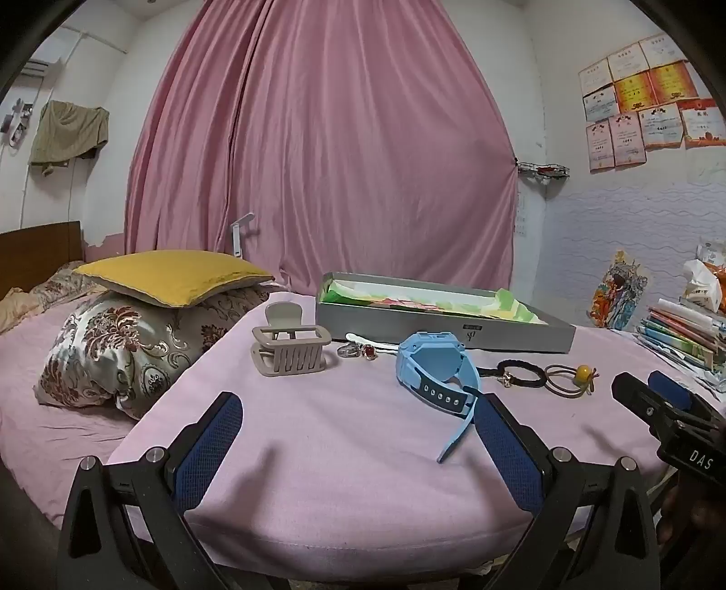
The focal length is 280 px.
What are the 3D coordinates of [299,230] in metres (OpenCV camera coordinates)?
(-0.318, -0.456, 1.415)

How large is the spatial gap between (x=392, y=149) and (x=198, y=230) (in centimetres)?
118.1

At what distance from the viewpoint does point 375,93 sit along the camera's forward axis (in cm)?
116.2

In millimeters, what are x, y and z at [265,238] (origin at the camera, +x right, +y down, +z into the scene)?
(-521, -433, 1450)

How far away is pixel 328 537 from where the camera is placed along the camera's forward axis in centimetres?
8.5

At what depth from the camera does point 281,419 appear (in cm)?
15.6

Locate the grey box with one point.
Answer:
[445,325]

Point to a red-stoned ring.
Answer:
[370,352]

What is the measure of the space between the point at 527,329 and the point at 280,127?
1555 millimetres

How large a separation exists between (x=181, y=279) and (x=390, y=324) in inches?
18.40

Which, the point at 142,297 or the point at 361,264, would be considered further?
the point at 361,264

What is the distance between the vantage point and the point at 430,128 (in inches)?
47.83

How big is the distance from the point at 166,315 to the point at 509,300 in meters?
0.709

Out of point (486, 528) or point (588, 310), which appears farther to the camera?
point (588, 310)

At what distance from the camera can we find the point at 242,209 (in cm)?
139.5

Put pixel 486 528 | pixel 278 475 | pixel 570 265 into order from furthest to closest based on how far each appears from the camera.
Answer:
pixel 570 265 > pixel 278 475 > pixel 486 528

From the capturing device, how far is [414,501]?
0.350ft

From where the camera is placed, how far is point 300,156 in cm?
128.9

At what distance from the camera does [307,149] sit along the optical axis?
1.290 metres
